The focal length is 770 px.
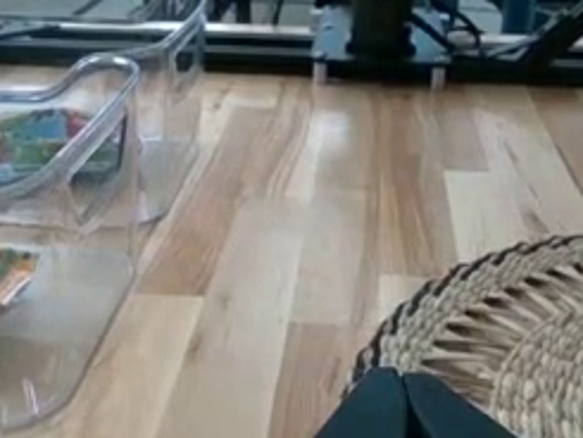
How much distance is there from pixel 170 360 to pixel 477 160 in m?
0.300

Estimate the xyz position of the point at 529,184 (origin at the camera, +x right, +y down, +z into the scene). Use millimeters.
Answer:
(162, -23, 518)

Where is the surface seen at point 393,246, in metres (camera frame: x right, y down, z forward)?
(0.059, 0.016, 0.443)

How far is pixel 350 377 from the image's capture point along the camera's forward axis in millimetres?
337

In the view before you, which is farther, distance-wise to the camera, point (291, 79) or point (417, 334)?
point (291, 79)

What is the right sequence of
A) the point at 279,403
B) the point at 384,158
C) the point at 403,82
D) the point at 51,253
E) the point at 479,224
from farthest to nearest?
the point at 403,82 → the point at 384,158 → the point at 479,224 → the point at 51,253 → the point at 279,403

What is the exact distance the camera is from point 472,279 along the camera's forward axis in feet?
1.301

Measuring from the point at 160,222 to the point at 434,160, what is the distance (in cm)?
20.5

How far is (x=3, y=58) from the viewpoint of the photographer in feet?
2.595

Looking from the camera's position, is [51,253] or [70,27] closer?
[51,253]

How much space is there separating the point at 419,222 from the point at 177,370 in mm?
191

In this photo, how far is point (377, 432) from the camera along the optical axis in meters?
0.080

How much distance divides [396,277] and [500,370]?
97 mm

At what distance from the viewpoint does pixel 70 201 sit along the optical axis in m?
0.339

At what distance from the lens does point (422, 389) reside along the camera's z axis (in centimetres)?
9.4

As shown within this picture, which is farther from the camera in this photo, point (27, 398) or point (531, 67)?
point (531, 67)

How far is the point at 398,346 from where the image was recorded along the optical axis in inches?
13.61

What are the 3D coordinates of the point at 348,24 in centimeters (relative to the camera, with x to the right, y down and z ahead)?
(5.7, -19.0, 77.2)

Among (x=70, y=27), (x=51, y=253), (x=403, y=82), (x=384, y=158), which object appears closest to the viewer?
(x=51, y=253)

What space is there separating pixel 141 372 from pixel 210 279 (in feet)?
0.271

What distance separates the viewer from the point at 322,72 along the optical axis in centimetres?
72.0

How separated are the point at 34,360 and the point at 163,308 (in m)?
0.069

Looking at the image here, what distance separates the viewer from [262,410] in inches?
12.52
